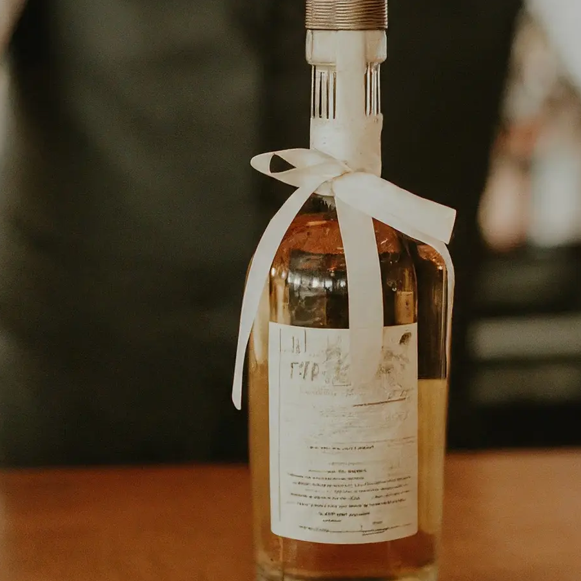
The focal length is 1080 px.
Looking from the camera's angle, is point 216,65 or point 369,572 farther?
point 216,65

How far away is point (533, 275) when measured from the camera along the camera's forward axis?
2.46 metres

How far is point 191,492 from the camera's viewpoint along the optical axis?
741mm

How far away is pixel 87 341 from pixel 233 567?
1.32ft

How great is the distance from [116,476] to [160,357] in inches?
7.8

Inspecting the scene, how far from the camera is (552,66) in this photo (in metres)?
2.48

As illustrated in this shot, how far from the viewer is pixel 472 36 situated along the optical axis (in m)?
0.93

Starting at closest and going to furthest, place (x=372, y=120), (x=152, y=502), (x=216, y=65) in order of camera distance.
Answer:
(x=372, y=120) < (x=152, y=502) < (x=216, y=65)

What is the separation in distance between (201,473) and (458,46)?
426mm

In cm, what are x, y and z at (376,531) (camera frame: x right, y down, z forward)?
(4, 11, 51)

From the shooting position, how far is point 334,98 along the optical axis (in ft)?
1.64

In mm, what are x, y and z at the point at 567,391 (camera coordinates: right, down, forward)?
(591, 216, 2299)

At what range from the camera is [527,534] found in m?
0.65

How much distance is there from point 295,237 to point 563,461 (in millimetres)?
366

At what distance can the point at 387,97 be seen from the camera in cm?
91

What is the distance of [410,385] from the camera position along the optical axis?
0.51 m

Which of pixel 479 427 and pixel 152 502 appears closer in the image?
pixel 152 502

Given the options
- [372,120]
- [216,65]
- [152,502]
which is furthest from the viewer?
[216,65]

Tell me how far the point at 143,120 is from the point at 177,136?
3 cm

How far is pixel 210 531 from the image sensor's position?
0.67 metres

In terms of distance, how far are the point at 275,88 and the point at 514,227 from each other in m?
1.74

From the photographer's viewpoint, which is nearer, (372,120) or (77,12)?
(372,120)

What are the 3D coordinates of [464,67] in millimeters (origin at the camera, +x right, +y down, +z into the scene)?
(150, -193, 928)
